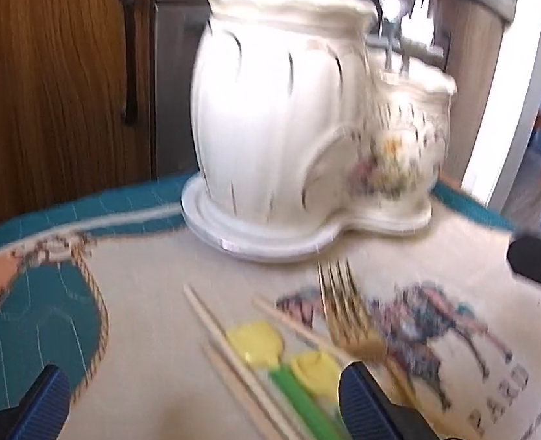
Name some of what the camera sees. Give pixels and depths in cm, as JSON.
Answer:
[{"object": "taller pot", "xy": [281, 101], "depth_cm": 16.9}]

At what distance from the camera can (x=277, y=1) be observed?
150mm

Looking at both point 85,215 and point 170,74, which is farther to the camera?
point 170,74

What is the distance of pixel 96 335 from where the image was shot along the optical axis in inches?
6.69

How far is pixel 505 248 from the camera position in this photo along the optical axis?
0.984 ft

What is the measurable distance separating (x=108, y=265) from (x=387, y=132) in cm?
17.3

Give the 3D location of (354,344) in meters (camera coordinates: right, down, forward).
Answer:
(0.045, 0.062, 0.195)

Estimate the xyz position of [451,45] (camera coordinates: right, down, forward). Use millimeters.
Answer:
(415, -391, 766)

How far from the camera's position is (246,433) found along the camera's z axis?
0.14 m

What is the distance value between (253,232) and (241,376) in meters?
0.08

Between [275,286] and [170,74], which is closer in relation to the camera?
[275,286]

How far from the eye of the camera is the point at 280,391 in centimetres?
16.4

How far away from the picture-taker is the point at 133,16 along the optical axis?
0.33 meters

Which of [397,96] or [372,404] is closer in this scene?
[372,404]

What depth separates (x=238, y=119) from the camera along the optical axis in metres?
0.18

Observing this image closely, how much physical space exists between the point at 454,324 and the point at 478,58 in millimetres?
952

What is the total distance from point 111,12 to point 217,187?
0.826ft

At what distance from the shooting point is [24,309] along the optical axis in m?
0.17
